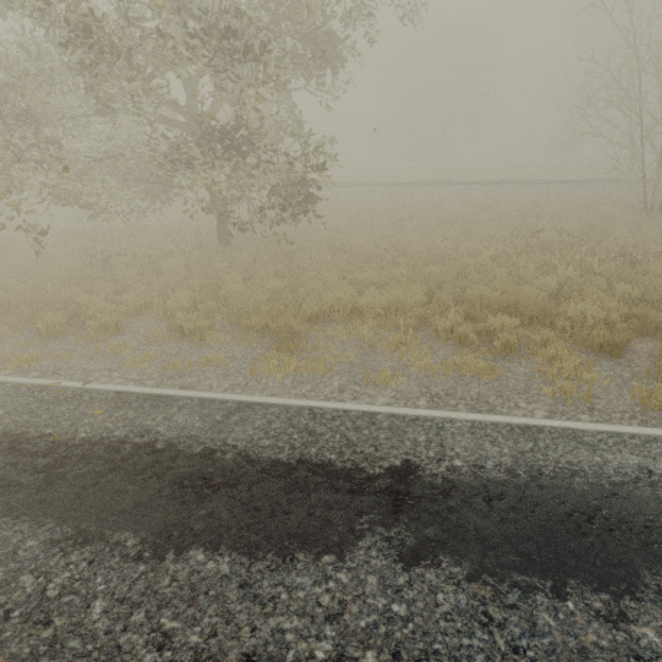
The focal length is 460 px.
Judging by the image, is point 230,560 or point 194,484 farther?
point 194,484

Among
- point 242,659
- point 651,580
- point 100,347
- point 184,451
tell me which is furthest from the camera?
point 100,347

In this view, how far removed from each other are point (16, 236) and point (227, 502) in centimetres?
1843

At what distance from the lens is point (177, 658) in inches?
115

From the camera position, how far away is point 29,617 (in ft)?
10.7

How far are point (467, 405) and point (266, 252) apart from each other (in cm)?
973

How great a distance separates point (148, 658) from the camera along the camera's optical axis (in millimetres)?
2926

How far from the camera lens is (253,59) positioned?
8897 mm

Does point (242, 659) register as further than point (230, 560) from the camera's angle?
No

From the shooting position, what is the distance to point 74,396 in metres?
6.45

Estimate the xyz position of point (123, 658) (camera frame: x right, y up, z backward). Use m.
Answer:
(-1.29, -2.05, -2.94)

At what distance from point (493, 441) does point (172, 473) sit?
3346 mm

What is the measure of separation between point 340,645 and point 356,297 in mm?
7218

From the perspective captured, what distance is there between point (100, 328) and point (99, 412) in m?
3.61

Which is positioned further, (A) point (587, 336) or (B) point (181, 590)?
(A) point (587, 336)

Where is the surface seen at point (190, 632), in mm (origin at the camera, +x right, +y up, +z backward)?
(-915, -1982, -3063)

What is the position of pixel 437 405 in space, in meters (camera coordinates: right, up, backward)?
(1.40, -0.97, -5.93)

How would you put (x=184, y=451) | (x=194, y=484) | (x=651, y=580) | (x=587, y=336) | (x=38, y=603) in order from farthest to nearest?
(x=587, y=336), (x=184, y=451), (x=194, y=484), (x=38, y=603), (x=651, y=580)

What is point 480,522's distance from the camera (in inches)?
148

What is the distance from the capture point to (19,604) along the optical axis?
3.37 meters
